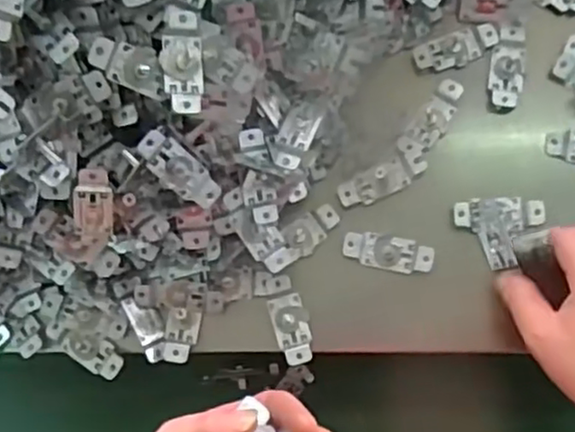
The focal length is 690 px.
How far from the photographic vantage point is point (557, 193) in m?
0.506

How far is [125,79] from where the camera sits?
431mm

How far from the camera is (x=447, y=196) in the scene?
1.677 ft

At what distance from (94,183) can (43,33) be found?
9.6 centimetres

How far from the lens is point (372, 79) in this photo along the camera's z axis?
53.4 cm

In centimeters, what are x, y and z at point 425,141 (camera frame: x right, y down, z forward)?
(10.2, -5.5, 51.2)

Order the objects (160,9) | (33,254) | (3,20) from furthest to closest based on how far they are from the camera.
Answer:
(33,254) > (160,9) > (3,20)

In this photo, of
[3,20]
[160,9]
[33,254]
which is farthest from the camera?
[33,254]

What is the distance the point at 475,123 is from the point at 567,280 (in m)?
0.138

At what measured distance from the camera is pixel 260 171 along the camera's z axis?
467mm

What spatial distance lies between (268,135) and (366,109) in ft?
0.283

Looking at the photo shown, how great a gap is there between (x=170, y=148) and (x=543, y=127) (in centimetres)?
27.8

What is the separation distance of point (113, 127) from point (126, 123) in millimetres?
15

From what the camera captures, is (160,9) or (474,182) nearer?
(160,9)

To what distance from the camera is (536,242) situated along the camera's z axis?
470 millimetres

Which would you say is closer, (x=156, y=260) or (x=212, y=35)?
(x=212, y=35)

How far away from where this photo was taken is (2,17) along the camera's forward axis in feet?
1.252

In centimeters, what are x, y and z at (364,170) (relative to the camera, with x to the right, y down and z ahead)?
(5.8, -3.4, 52.2)

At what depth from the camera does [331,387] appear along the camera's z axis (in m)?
0.618

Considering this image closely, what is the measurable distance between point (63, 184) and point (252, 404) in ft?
0.594

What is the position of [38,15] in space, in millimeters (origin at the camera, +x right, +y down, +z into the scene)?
(-148, -119, 404)

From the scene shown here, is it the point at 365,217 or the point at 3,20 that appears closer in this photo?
the point at 3,20

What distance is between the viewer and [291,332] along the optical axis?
505mm
